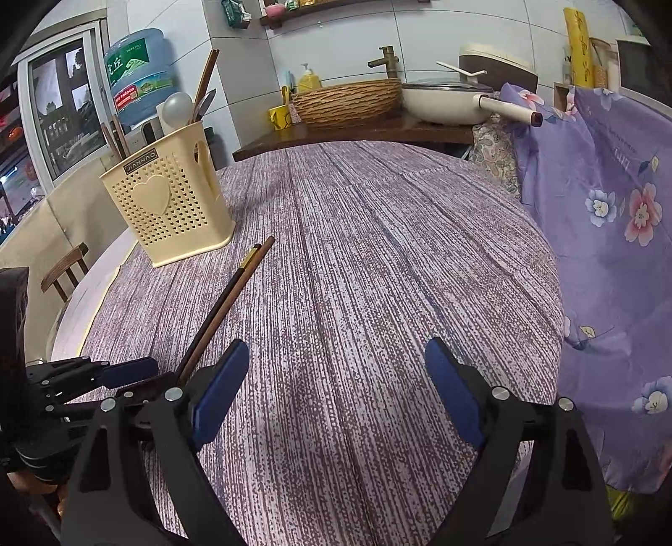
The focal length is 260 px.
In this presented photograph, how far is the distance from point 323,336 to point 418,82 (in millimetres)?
733

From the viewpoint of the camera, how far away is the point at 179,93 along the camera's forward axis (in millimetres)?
182

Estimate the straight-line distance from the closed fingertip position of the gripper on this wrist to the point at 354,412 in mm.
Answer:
46

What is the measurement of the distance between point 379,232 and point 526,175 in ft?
1.723

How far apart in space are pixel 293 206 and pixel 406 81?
0.942 m

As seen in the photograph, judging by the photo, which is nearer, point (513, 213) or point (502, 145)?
point (513, 213)

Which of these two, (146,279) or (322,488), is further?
(146,279)

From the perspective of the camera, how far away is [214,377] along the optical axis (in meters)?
0.081

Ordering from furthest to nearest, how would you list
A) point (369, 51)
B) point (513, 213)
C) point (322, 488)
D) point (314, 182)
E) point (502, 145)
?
point (369, 51) → point (502, 145) → point (314, 182) → point (513, 213) → point (322, 488)

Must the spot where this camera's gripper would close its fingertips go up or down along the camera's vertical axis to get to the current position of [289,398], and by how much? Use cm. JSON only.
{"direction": "down", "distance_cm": 4.3}

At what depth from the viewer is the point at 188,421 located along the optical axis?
2.44 inches

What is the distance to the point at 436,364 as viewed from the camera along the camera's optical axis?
0.099 metres

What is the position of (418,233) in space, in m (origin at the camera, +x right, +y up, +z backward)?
(0.081, 0.038, -0.248)

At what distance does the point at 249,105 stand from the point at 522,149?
3.171 ft

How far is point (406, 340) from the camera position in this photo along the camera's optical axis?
164mm

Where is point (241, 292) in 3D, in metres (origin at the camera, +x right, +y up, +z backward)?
(-0.089, -0.020, -0.229)

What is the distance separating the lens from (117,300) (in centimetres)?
26.1

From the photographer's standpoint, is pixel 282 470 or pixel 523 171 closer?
pixel 282 470

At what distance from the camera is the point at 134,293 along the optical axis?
10.38 inches

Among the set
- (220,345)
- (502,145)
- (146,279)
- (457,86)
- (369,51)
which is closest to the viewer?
(220,345)

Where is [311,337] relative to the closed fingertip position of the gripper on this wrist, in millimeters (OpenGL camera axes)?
(-20, -11, -51)

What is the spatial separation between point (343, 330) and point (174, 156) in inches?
9.51

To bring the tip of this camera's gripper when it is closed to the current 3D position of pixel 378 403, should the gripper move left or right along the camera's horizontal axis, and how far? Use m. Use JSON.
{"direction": "right", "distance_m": 0.023}

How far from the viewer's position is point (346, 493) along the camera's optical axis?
3.82 inches

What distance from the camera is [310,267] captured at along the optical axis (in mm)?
238

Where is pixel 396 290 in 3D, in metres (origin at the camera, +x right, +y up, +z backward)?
(0.046, -0.015, -0.198)

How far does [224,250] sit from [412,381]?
25.4 centimetres
